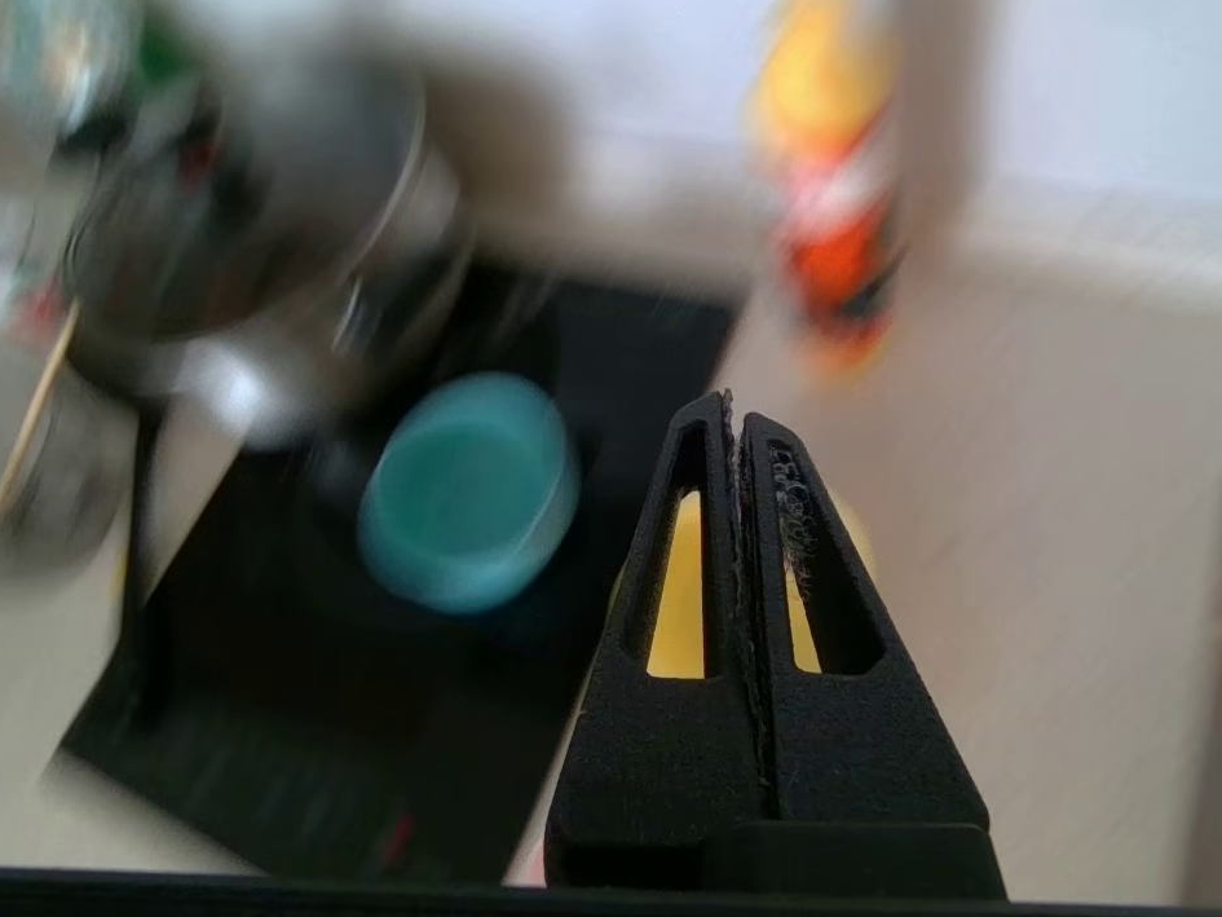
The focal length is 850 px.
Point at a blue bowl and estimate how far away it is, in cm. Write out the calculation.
Pixel: (471, 492)
Edges: (416, 605), (531, 382)
Apparent size = √((531 - 416)² + (605 - 382)²) = 251 px
Actual size ≈ 15.8 cm
Depth = focal length × actual size / apparent size = 850 × 15.8 / 251 = 53.5 cm
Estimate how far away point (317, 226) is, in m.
0.508
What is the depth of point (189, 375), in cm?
50.2
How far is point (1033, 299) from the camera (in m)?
0.498
